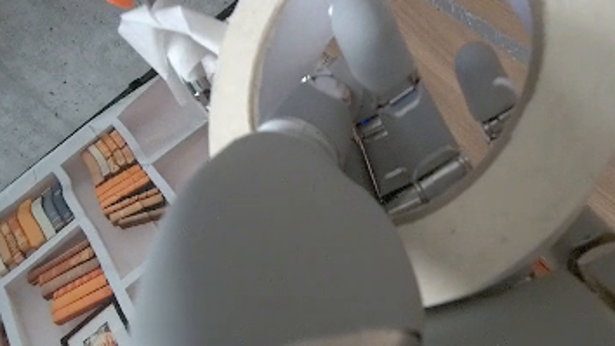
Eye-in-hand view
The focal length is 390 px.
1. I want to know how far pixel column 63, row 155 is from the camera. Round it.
roughly 87 centimeters
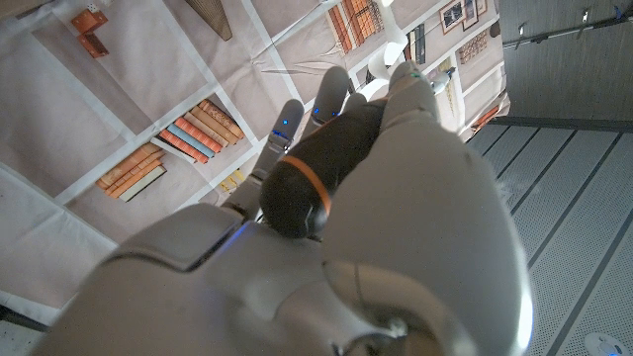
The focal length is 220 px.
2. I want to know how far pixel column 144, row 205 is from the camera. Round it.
roughly 49 centimeters
